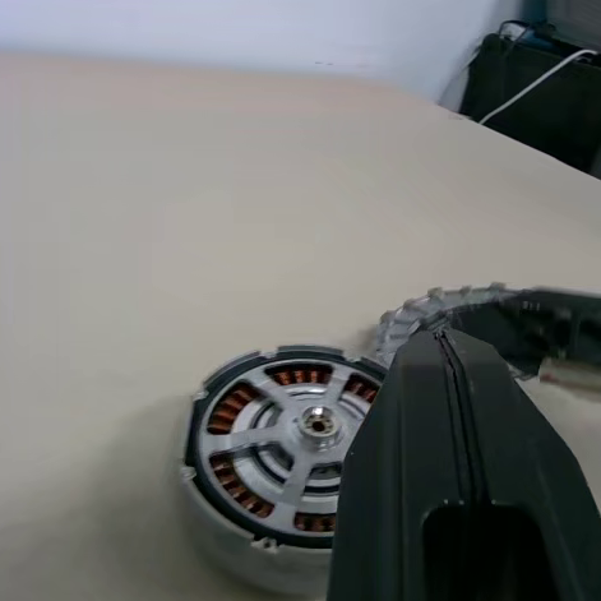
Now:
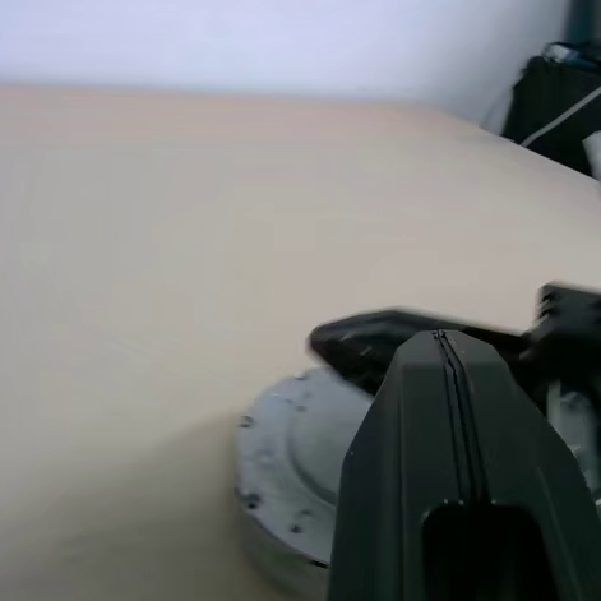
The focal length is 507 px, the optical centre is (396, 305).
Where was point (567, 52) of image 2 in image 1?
[521, 31]
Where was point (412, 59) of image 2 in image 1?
[366, 33]
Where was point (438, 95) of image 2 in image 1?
[393, 71]
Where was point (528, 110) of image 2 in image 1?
[484, 88]
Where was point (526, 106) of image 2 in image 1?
[482, 84]
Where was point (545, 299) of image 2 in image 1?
moved
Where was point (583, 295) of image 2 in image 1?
moved
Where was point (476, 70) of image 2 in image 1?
[431, 47]
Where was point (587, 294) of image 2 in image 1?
moved
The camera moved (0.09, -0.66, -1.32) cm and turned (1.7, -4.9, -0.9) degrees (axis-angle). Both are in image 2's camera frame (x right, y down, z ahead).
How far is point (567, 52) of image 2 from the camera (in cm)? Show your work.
Match in image 1: (521, 31)
Lens distortion: small
With the camera's turn undone = (521, 31) rotated by (-1.7, 4.9, 0.9) degrees = (570, 46)
Parallax in y = 46 - 52 = -6 px, too small to triangulate
Depth by eye ~ 91.1 cm
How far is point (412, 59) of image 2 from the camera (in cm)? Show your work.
Match in image 1: (366, 33)
Lens distortion: small
With the camera's turn undone = (366, 33) rotated by (-1.7, 4.9, 0.9) degrees = (414, 52)
Parallax in y = 52 - 59 = -7 px, too small to triangulate
Depth by eye ~ 84.2 cm
